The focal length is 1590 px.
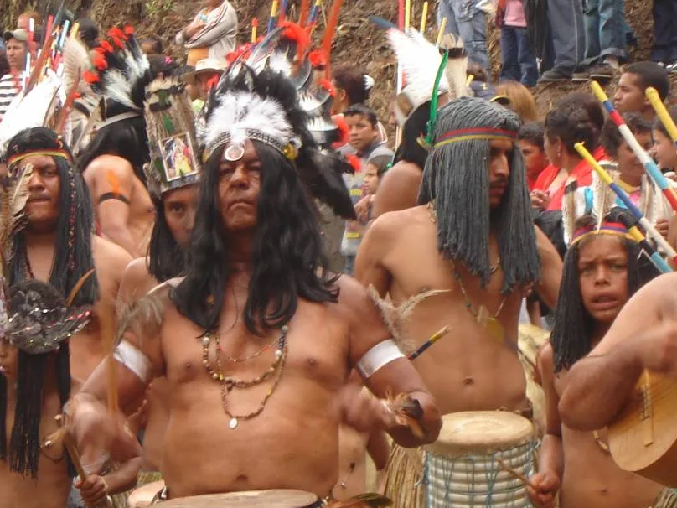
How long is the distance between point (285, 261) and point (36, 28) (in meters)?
8.17

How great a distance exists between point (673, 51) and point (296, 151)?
6.42 meters

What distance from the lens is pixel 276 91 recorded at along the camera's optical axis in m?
4.87

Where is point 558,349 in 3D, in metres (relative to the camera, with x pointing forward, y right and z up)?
(5.32, 0.74, -0.32)

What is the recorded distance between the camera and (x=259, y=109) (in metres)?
4.74

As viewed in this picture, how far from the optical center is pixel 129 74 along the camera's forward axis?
6.74 m

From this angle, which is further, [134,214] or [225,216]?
[134,214]

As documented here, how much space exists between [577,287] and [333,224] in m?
3.51

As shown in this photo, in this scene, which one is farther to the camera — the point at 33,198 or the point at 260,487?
the point at 33,198

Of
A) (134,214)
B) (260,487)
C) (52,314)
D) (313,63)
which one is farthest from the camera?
(134,214)

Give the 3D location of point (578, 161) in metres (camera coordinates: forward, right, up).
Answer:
(7.56, 1.15, 0.44)

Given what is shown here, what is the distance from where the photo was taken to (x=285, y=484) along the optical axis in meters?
4.26

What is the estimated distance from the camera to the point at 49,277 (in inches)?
218

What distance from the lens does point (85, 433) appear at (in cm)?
416

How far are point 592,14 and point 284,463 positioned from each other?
740cm

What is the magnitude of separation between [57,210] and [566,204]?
1.97 m

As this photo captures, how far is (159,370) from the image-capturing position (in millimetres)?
4444

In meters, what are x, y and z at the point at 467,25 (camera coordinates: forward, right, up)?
(11.85, 0.97, 1.71)

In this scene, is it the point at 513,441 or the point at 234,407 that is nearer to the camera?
the point at 234,407

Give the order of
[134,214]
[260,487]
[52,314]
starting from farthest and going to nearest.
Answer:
[134,214] > [52,314] > [260,487]

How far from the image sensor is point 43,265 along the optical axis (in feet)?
18.4

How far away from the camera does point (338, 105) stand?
1034 centimetres

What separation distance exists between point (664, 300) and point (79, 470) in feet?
5.49
